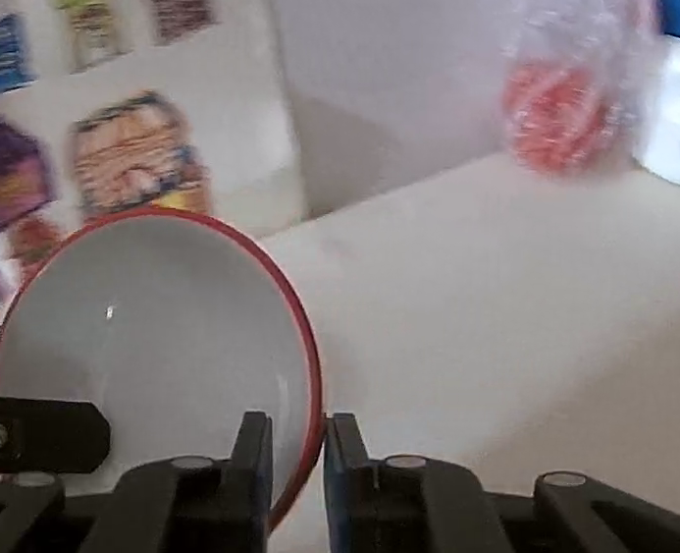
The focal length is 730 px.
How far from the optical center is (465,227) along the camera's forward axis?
444mm

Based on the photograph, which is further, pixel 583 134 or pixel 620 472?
pixel 583 134

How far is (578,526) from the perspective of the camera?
3.11 inches

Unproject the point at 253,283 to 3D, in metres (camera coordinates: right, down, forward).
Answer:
(-0.020, 0.002, 0.164)

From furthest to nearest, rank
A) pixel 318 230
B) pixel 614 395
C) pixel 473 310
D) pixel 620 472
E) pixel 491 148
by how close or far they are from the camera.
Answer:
pixel 491 148 > pixel 318 230 > pixel 473 310 > pixel 614 395 > pixel 620 472

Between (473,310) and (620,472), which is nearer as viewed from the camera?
(620,472)

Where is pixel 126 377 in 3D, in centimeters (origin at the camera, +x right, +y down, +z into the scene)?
(-5.3, 2.5, 17.3)

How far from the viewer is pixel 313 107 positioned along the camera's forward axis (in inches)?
17.71

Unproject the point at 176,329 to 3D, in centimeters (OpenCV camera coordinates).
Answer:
(-3.9, 1.3, 17.1)

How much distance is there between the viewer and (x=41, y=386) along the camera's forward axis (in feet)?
0.579

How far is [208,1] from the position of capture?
0.388m

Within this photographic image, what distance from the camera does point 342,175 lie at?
0.482 m

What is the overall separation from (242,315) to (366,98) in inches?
12.69

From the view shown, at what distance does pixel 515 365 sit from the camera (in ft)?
1.145

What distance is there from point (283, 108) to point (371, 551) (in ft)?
1.208

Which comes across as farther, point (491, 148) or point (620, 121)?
point (491, 148)

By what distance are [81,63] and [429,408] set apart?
26.3 cm

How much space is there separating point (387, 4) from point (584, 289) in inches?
8.25

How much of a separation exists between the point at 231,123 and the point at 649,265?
259 millimetres

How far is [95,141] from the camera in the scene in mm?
405

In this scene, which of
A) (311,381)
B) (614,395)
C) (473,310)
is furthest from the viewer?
(473,310)

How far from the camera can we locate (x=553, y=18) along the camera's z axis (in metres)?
0.399

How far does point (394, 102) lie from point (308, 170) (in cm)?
7.3
